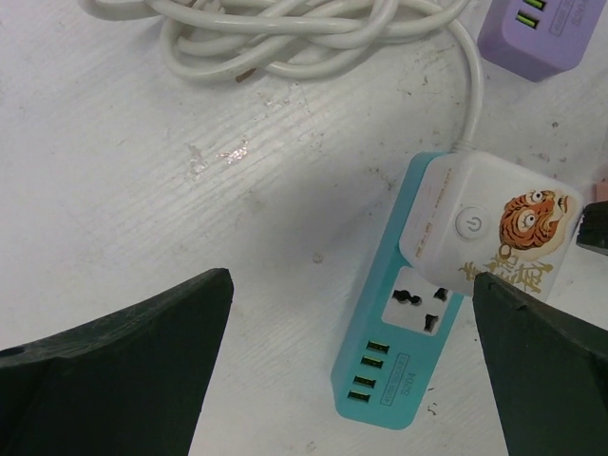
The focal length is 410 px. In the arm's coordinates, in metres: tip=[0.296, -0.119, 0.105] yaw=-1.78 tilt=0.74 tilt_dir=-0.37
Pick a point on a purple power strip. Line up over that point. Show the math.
Purple power strip: at (534, 40)
Going straight down, the gripper lands at: (334, 236)
Gap right in the picture ≈ 0.102 m
Gap up in the picture ≈ 0.108 m
Picture right, in the arm's axes = (cos(yaw), sin(yaw)) = (cos(-1.78), sin(-1.78)) = (-0.208, -0.978)
Picture up, in the arm's axes = (-sin(yaw), cos(yaw)) = (0.978, -0.208)
Move = gap right * picture right + gap up * picture up = 0.102 * (-0.208, -0.978) + 0.108 * (0.978, -0.208) = (0.084, -0.122) m
New position = tip + move = (0.296, -0.119) + (0.084, -0.122) = (0.380, -0.241) m
Length of the move = sqrt(0.084^2 + (-0.122)^2) = 0.148 m
Lined up before the move (within 0.02 m)? 0.148 >= 0.02, so no
